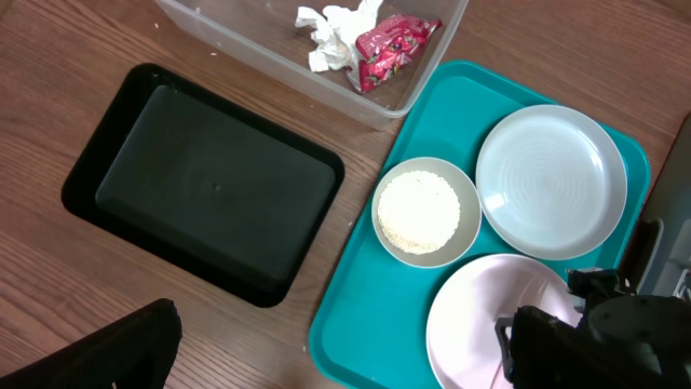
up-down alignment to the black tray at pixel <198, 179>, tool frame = 0.10 meters down
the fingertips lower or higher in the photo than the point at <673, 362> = Higher
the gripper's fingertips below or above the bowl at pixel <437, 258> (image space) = Below
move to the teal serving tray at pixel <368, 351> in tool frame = 0.03 meters to the right; 0.27 meters down; 0.22 meters forward
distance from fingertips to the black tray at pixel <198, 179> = 0.37 meters
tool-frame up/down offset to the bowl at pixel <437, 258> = 0.17 meters down
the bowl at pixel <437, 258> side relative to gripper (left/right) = Right
